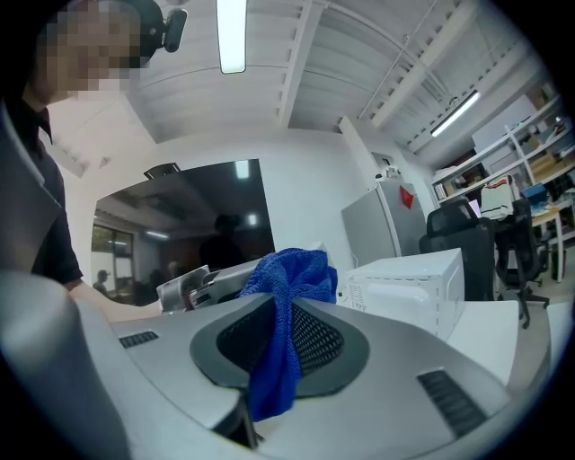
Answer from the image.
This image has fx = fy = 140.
**Estimate the camera's range to the blue cloth at [288, 305]. (in inches)**
Approx. 4.1 in.

**In three-dimensional space, how far apart are the surface at [284, 278] and the blue cloth at [288, 305], in inches?**
Approx. 0.9 in.

**Tell me the distance from the camera to the surface at [248, 142]. (in inches)**
Approx. 53.4 in.

**Estimate depth: the surface at [374, 278]. (in inches)**
Approx. 17.6 in.

**what is distance of the surface at [359, 127] to the camera
(in inches)**
Approx. 59.0 in.

**Give an estimate of the distance between the surface at [387, 163] and the surface at [248, 142]. (in inches)**
Approx. 68.6 in.

**How much greater is the camera distance to the surface at [387, 163] than to the surface at [283, 346], in inches?**
Approx. 51.5 in.

**How far from the camera would you say the surface at [308, 198] is, in inches?**
Approx. 51.4 in.

